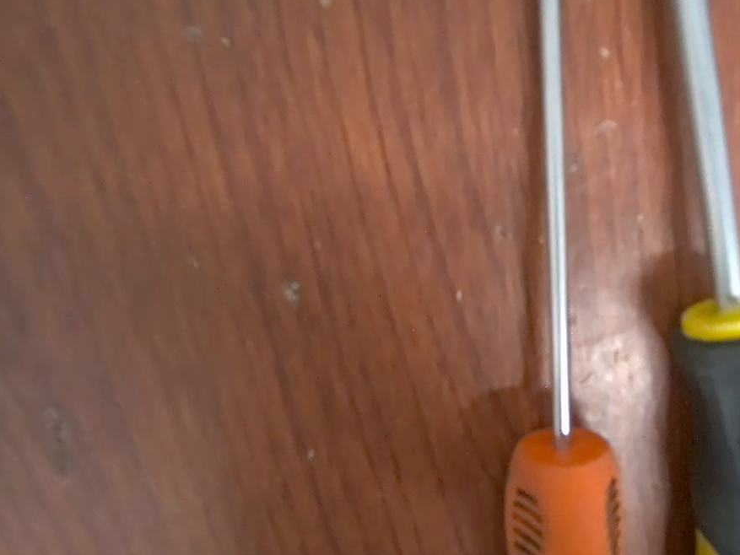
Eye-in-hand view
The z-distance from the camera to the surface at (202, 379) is 0.093 m.
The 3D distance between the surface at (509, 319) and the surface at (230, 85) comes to 0.048 m.
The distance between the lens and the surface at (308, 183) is 0.085 m.
